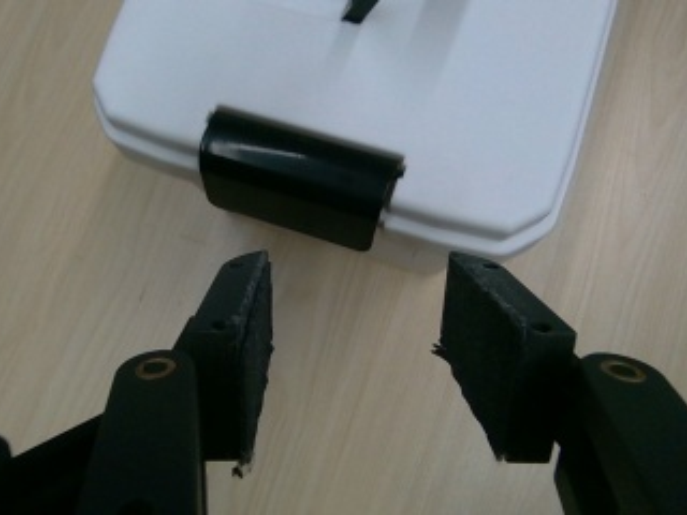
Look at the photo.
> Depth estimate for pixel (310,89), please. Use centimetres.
16 centimetres
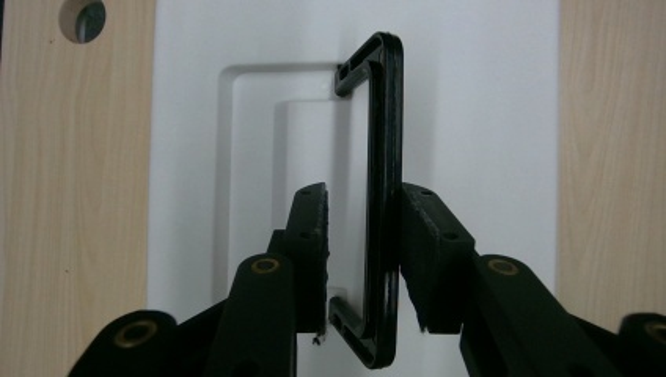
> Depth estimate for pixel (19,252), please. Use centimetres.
33 centimetres
